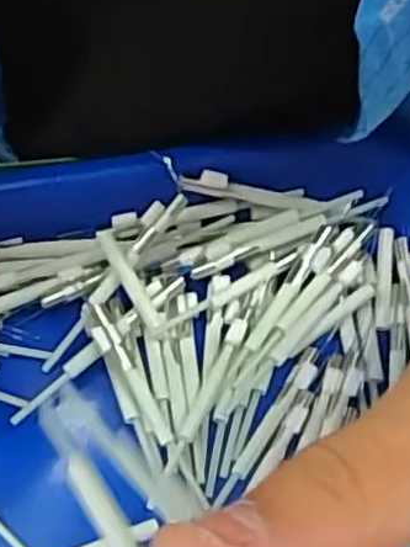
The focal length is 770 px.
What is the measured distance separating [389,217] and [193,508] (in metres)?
0.12

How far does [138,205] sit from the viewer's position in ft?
0.85

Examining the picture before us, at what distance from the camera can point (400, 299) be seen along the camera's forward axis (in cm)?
25.3

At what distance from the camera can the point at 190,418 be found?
0.23 meters

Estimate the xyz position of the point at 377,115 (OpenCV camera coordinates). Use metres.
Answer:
(0.045, -0.041, 0.216)

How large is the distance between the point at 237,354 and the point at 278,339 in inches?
0.55

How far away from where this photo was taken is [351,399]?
0.770 ft

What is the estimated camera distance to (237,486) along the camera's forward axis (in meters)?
0.23

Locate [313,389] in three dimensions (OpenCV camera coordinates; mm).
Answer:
(33, 36, 237)

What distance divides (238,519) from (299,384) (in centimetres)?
13.5

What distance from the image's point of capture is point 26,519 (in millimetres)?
217

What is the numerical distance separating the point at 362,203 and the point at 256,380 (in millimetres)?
71

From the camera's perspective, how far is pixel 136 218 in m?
0.26

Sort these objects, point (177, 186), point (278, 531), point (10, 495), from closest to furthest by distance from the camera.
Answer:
point (278, 531), point (10, 495), point (177, 186)

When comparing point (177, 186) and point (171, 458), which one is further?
point (177, 186)

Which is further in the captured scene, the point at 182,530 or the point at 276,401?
the point at 276,401

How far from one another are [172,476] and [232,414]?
2.8 centimetres

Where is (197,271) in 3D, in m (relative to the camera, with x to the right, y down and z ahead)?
(-0.003, 0.000, 0.254)

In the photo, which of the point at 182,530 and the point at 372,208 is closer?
the point at 182,530

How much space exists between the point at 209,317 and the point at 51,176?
0.07 meters

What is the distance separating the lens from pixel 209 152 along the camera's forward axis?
256 millimetres

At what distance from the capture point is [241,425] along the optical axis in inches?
9.22

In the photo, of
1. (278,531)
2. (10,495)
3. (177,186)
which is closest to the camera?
(278,531)
